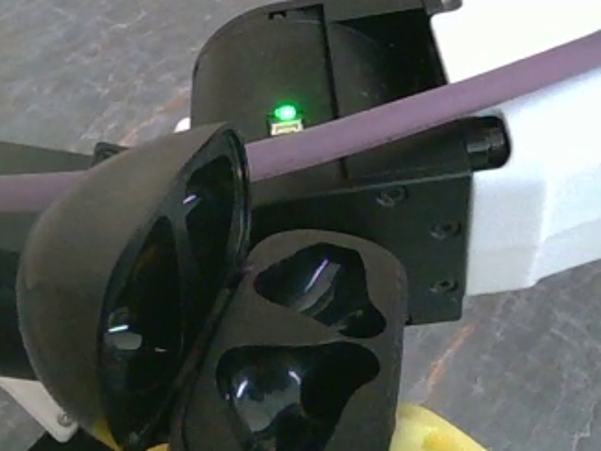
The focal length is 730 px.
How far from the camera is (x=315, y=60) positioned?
0.564ft

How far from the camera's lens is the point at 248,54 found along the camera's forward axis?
0.177 meters

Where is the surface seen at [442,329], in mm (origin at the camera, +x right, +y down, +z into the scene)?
(86, 63, 448)

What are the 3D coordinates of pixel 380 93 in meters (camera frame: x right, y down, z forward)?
(0.018, -0.030, 0.165)

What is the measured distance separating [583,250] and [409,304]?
0.041 meters

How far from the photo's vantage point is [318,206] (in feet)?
0.484

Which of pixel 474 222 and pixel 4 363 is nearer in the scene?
pixel 474 222

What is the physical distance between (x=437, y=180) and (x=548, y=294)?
356 mm

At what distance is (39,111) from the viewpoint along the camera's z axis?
524 millimetres

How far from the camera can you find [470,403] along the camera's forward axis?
421 mm

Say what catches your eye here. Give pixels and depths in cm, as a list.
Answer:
- black charging case [287, 383]: 7.8 cm

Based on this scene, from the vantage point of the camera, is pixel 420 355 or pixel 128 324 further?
pixel 420 355

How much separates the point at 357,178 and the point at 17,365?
11.6 centimetres

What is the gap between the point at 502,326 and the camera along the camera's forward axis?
0.455m

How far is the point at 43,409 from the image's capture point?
272mm

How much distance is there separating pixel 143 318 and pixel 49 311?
1.2 centimetres

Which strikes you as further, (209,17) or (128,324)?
(209,17)

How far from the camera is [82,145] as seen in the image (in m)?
0.509
